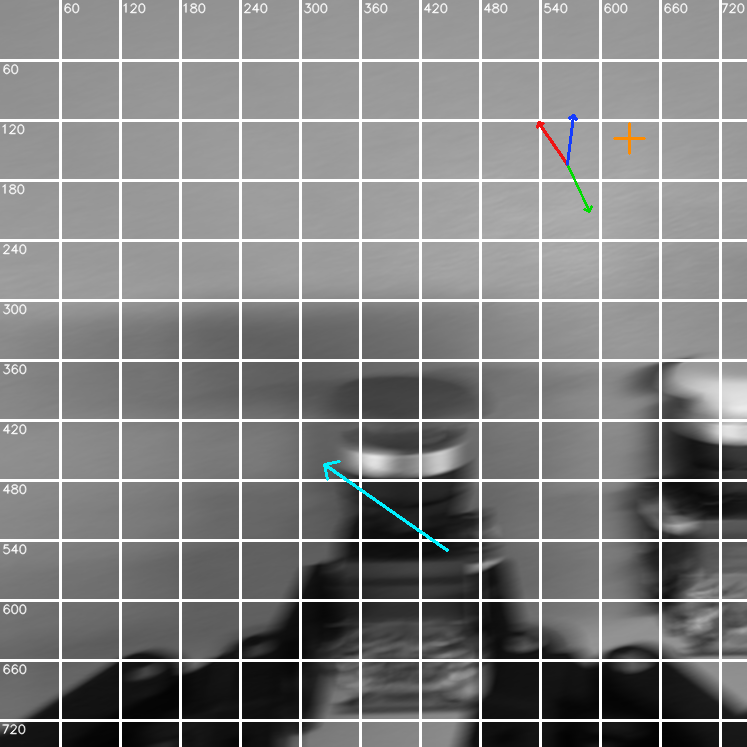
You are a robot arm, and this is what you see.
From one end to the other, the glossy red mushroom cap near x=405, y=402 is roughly 4 cm.
